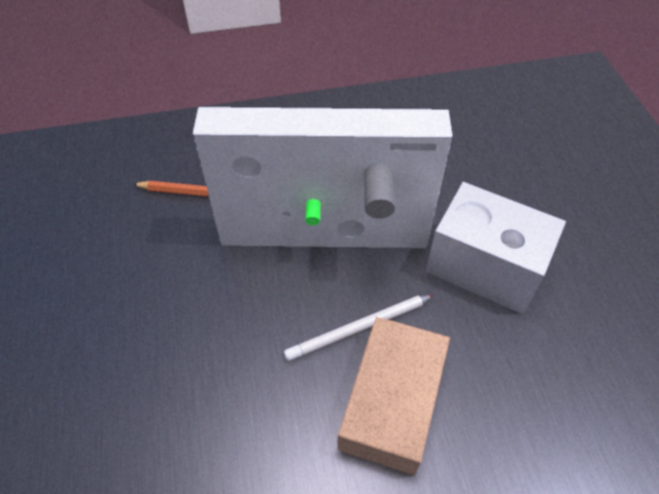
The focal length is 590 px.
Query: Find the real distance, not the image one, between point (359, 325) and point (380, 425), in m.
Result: 0.083
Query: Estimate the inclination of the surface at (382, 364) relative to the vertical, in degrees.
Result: 90
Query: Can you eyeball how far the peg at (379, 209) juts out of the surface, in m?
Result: 0.032
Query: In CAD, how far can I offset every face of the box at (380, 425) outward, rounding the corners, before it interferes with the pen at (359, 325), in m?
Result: 0.006
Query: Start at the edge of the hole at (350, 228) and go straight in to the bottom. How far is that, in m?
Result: 0.011
